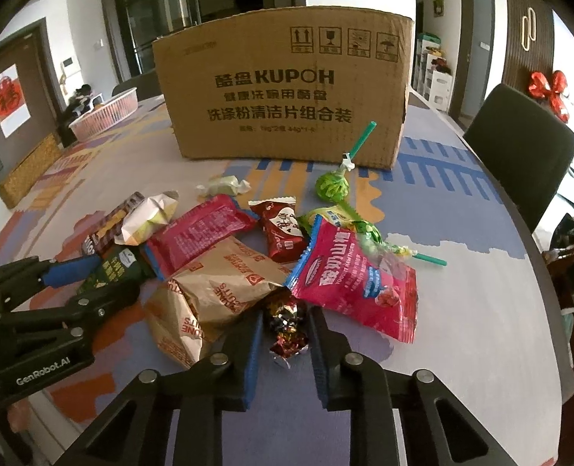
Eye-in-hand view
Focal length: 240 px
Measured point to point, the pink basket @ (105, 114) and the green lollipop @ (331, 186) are 679 mm apart.
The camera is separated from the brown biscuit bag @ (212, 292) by 99 mm.
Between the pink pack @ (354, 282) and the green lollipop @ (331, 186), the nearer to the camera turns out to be the pink pack.
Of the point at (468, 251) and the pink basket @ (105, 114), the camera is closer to the point at (468, 251).
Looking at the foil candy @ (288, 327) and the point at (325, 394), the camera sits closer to the point at (325, 394).
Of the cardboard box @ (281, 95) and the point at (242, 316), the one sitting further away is the cardboard box @ (281, 95).
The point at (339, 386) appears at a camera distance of 63 mm.
